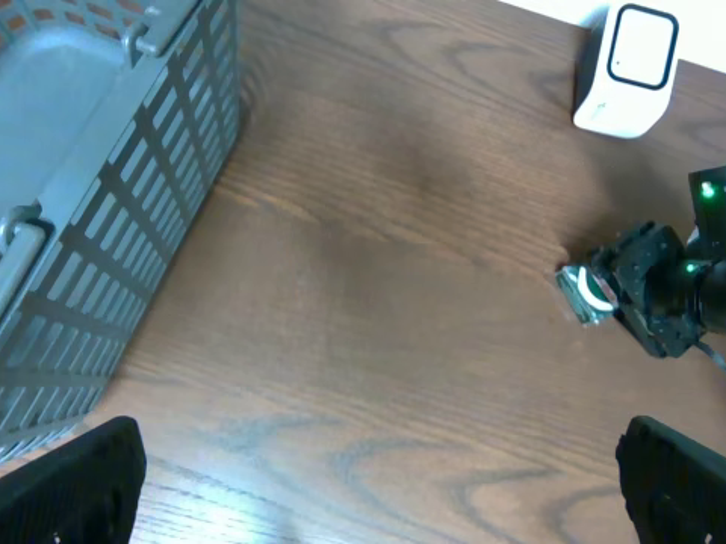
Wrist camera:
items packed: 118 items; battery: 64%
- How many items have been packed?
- 118 items
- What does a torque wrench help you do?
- It helps you tighten a bolt or nut to a set torque.
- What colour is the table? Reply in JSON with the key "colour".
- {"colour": "brown"}
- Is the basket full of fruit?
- No, no fruit is visible.
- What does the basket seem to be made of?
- Plastic
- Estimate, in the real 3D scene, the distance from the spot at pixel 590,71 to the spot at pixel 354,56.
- 269 millimeters
